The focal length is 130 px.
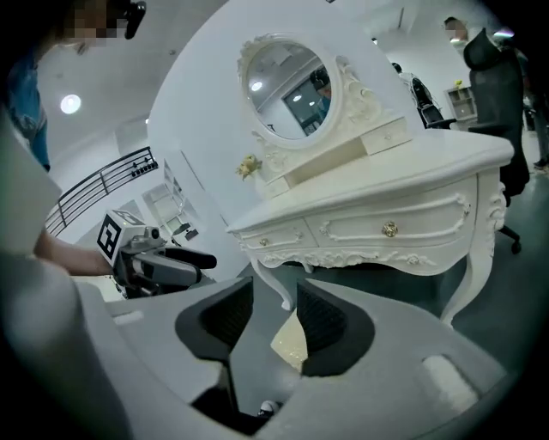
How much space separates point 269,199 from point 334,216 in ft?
1.594

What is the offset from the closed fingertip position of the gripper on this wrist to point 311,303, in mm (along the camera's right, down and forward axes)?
(35, 11, -23)

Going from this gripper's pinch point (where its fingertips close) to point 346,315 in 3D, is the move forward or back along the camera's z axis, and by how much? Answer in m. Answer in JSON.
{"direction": "back", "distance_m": 0.054}

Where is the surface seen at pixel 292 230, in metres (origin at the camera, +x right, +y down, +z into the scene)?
(0.059, 0.043, 0.403)

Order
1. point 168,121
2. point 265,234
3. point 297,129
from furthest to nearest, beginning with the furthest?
1. point 168,121
2. point 297,129
3. point 265,234

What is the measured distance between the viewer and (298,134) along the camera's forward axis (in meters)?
0.601

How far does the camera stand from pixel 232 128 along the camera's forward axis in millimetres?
797

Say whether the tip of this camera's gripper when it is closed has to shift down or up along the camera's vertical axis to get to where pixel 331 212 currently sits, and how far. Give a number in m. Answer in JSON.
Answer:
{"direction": "up", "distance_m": 0.063}

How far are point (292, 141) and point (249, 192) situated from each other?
1.897ft

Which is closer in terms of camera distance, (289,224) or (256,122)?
(289,224)

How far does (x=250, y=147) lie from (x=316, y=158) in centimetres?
48.7

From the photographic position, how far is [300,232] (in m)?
0.390

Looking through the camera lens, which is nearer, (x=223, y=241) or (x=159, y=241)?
(x=159, y=241)

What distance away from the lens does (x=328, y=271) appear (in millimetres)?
999

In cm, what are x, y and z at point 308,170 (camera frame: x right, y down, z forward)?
(16.2, -22.1, 58.7)

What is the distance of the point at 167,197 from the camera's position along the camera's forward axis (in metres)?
3.880

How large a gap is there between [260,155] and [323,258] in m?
0.715

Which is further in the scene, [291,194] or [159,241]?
[291,194]

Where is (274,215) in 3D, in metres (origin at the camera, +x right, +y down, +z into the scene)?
(-0.001, -0.005, 0.389)

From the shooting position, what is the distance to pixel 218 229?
5.377 ft

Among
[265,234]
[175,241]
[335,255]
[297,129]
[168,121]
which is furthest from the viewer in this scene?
[175,241]

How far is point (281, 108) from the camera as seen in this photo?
1.870ft

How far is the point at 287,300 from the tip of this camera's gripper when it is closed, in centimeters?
89.7

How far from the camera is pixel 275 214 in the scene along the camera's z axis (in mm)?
384

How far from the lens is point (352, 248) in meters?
0.302

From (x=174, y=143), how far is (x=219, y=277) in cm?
196.7

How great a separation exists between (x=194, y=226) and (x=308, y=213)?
225.5cm
